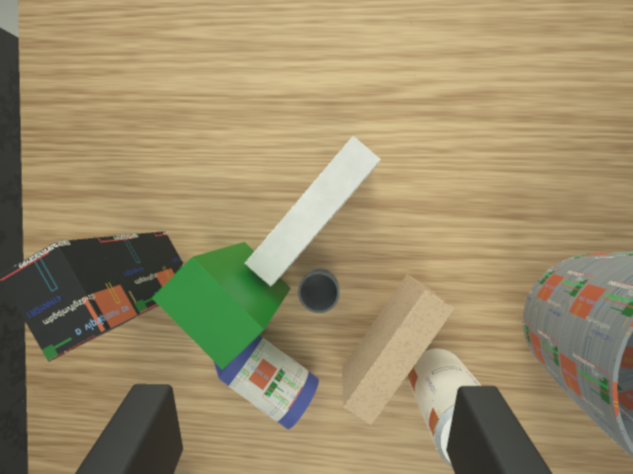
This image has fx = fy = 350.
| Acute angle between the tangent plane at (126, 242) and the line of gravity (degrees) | 0 |
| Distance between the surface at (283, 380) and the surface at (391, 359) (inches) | 4.7 |
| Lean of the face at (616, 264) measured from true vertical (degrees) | 6 |
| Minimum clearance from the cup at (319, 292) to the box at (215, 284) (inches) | 0.5 |
